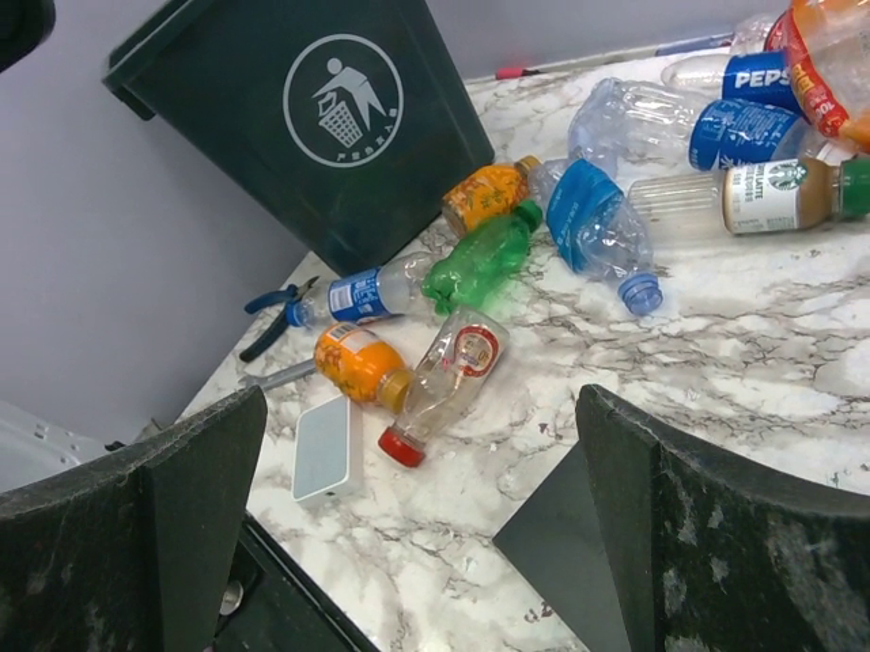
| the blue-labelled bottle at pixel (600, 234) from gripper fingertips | 364 mm |
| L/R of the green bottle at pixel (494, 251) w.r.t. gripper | right |
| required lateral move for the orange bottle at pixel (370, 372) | left |
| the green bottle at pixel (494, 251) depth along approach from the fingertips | 317 mm |
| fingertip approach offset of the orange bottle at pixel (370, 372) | 215 mm |
